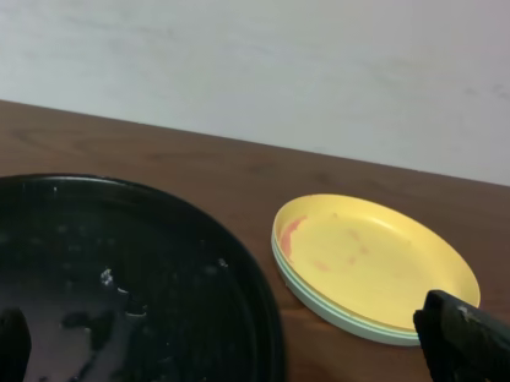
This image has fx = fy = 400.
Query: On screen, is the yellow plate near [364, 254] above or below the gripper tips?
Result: Above.
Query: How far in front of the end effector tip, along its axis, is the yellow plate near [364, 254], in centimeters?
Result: Roughly 25.8 cm.
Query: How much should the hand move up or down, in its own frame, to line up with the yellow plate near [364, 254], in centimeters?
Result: Down: 15.3 cm.
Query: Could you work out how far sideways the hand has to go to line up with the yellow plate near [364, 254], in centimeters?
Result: Right: 14.9 cm.
